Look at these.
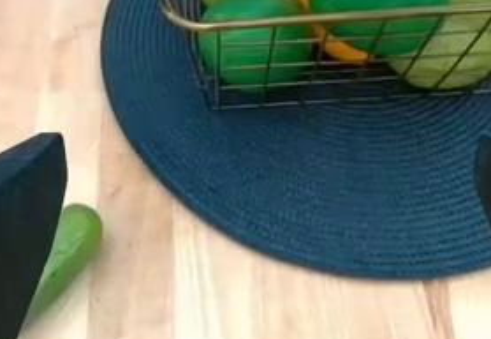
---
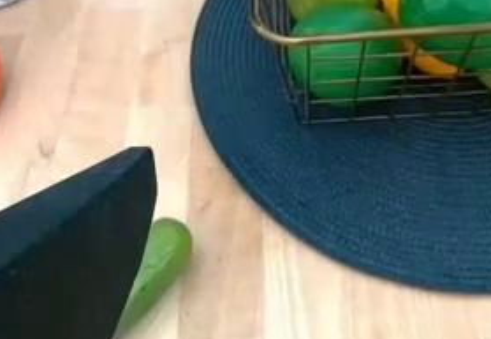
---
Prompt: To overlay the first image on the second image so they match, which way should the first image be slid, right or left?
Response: right

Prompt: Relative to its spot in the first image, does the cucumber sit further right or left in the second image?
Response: right

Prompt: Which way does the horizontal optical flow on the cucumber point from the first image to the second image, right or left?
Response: right

